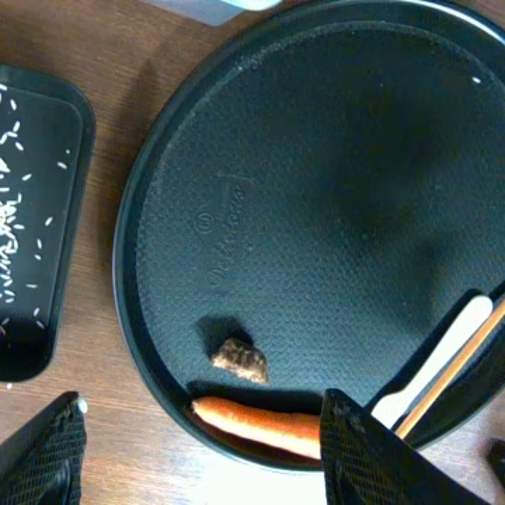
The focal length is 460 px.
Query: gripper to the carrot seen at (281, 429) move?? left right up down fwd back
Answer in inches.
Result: right: 2.3in, down: 8.0in and forward: 7.2in
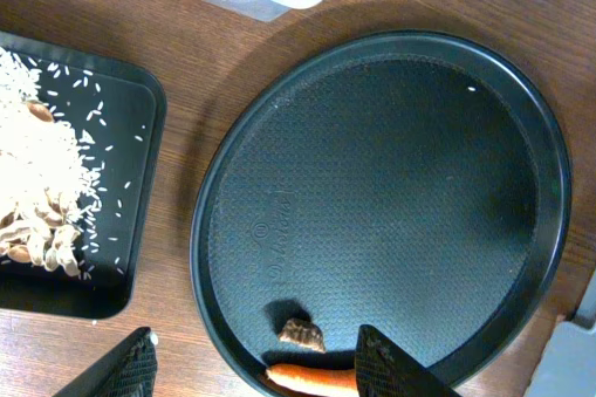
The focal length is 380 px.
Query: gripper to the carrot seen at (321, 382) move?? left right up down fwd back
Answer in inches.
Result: right: 2.4in, down: 9.1in and forward: 7.1in
